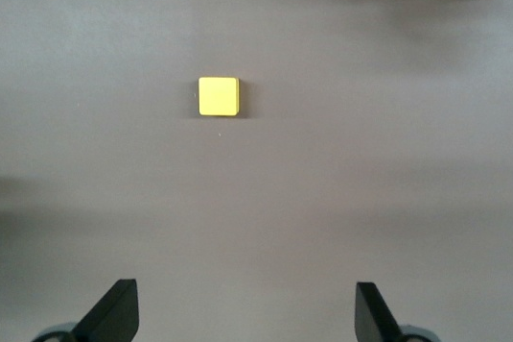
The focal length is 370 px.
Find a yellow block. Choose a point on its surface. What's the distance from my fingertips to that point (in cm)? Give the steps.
Where the fingertips would meet: at (250, 291), depth: about 16.4 cm
Yellow block: at (218, 91), depth: about 49.6 cm
Ahead = object depth - fingertip depth = 49.6 - 16.4 = 33.2 cm
Right of the fingertips: about -6.5 cm
Down from the fingertips: about -14.6 cm
Straight-line distance = sqrt(ahead^2 + right^2 + down^2) = sqrt(33.2^2 + (-6.5)^2 + (-14.6)^2) = 36.8 cm
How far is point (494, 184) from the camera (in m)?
0.571
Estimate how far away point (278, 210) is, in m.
0.579
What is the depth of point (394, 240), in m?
0.589
